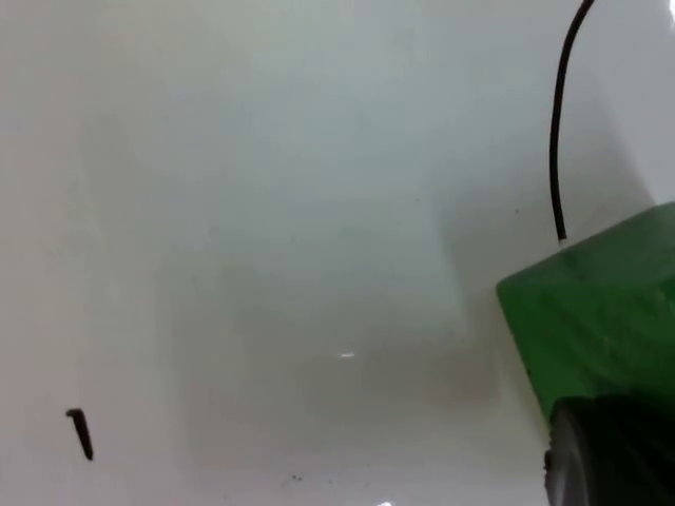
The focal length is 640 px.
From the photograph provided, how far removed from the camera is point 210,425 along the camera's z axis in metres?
0.14

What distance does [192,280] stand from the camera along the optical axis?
0.14 m

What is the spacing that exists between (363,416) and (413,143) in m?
0.06

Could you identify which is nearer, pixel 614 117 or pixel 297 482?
pixel 297 482

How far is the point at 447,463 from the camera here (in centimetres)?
15.1

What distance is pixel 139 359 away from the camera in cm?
13.2

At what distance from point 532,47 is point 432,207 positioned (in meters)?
0.05

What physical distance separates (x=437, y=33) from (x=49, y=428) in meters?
0.12

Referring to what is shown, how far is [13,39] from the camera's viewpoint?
12.7 centimetres

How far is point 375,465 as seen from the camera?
0.479 ft

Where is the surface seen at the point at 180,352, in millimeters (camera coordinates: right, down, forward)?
(-33, 18, 135)

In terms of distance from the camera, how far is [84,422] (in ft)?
0.42

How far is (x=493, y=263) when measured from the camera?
0.16 m

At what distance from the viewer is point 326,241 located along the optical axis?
14.4 centimetres

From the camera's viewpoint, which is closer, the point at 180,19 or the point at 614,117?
the point at 180,19

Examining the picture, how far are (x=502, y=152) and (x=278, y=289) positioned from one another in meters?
0.06

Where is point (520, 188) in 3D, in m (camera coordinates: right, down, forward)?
(0.044, -0.019, 0.159)

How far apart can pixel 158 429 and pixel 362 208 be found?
0.06 metres

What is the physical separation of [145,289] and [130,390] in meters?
0.02

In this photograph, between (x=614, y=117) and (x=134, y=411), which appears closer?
(x=134, y=411)

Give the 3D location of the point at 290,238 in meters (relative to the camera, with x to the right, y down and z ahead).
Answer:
(-0.011, -0.006, 0.142)
